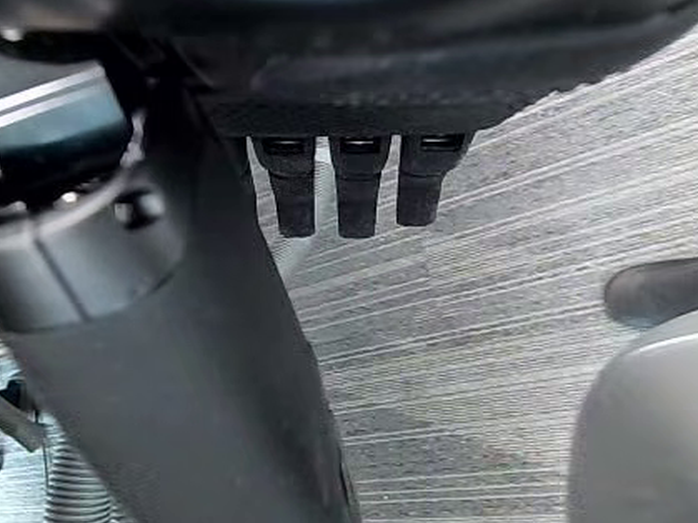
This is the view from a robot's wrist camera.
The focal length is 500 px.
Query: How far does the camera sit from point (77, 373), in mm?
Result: ~50 mm.
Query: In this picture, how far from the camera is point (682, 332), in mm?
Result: ~155 mm.
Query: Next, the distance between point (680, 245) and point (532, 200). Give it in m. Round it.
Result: ~0.16 m.
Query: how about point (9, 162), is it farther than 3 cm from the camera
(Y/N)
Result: Y.
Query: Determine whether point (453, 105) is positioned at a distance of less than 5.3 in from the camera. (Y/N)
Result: Y.
